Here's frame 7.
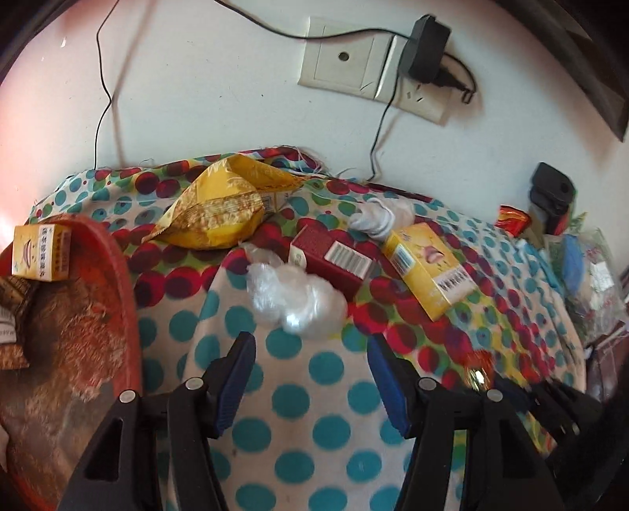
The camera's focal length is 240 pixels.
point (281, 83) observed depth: 20.0cm
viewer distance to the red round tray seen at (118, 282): 12.2cm
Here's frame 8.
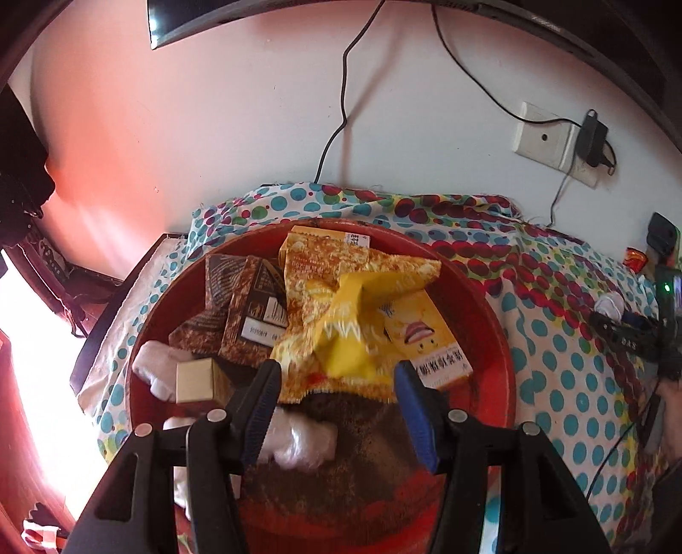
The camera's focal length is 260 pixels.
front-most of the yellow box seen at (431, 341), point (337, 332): Point (337, 332)
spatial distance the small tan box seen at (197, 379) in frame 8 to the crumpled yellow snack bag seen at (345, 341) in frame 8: 9.7cm
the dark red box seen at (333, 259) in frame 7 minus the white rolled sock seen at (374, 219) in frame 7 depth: -3.3cm
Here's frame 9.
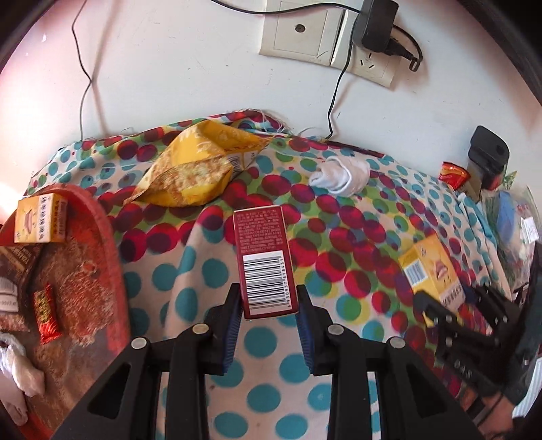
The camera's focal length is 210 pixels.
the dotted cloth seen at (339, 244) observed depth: 19.0cm
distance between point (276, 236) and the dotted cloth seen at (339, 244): 10.0cm
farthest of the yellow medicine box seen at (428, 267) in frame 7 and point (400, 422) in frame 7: The yellow medicine box seen at (428, 267) in frame 7
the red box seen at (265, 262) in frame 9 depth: 10.7cm
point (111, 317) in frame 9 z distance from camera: 12.5cm
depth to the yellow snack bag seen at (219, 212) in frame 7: 15.6cm
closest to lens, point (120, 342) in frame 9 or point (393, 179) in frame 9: Point (120, 342) in frame 9
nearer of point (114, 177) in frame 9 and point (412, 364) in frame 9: Point (412, 364) in frame 9
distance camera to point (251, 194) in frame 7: 14.0cm
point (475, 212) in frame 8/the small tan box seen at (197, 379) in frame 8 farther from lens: Point (475, 212) in frame 8
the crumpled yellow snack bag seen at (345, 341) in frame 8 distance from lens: 14.5cm
